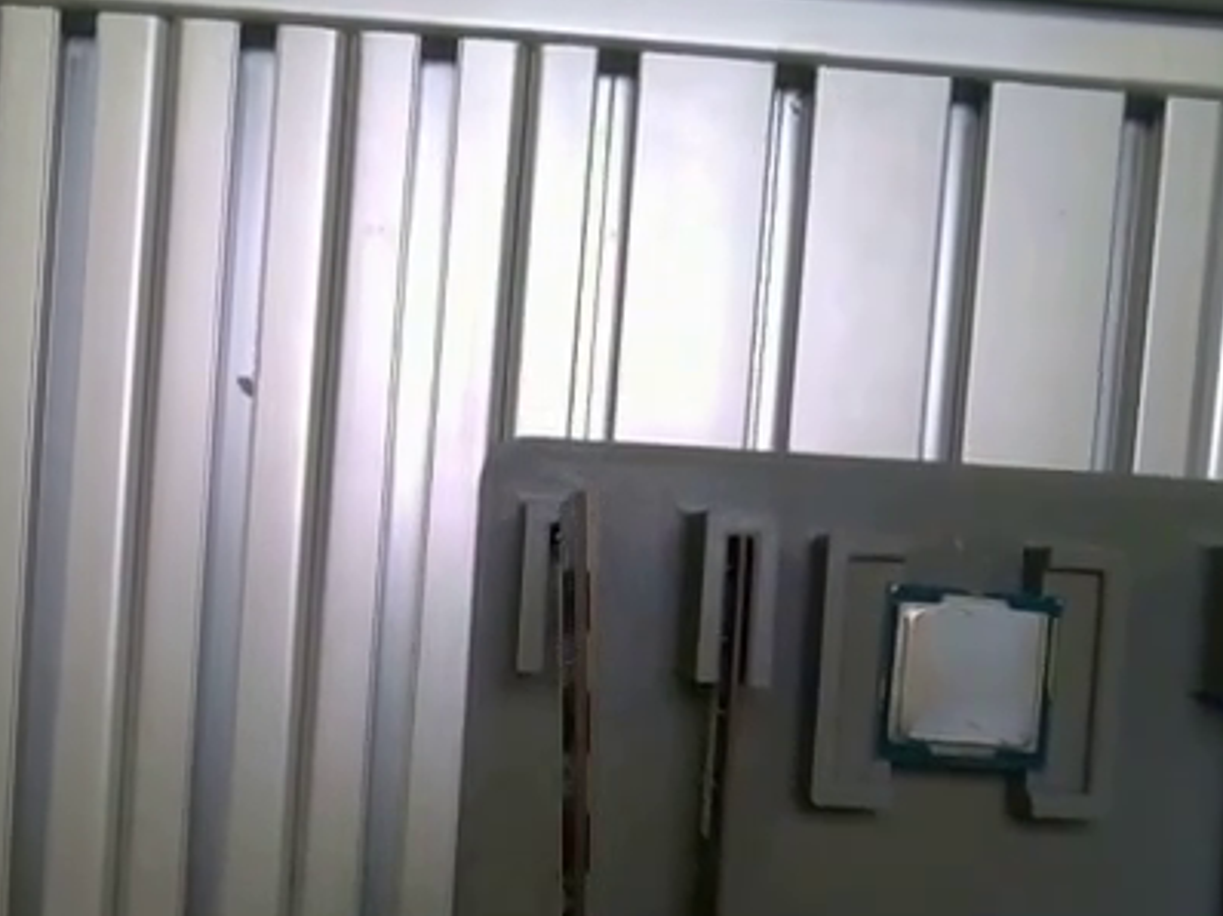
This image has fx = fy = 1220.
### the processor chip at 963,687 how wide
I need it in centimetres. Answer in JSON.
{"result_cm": 3.4}

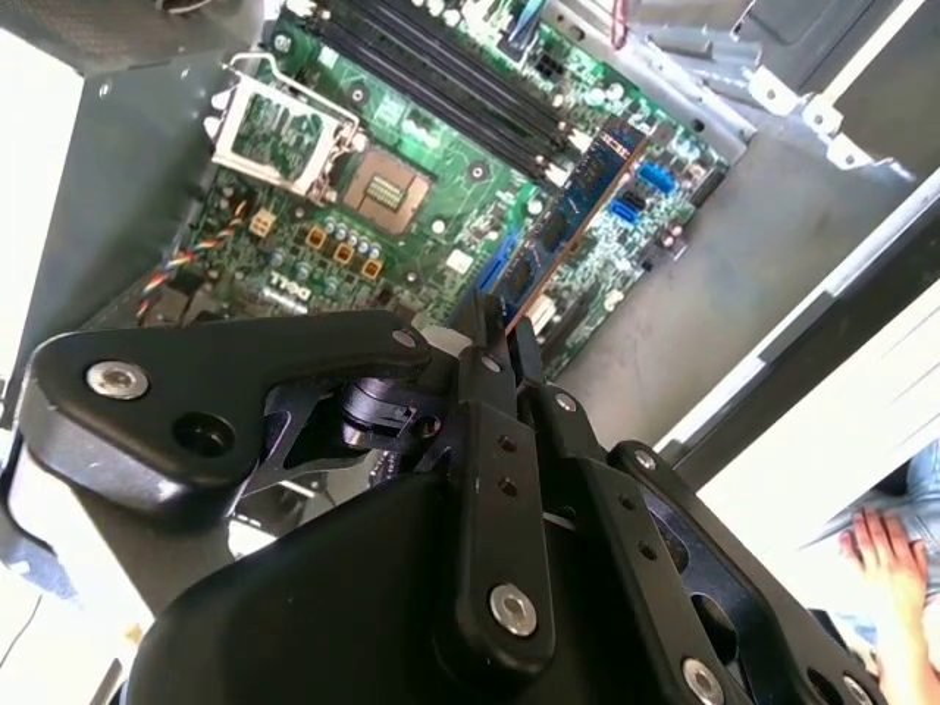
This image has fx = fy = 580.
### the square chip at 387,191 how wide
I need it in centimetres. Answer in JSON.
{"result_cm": 4.0}

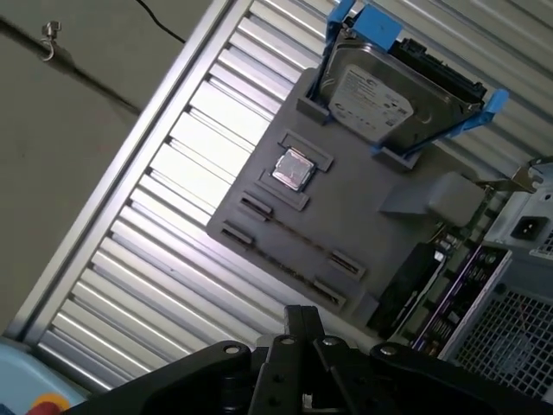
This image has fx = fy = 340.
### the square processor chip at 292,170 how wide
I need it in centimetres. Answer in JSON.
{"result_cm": 3.5}

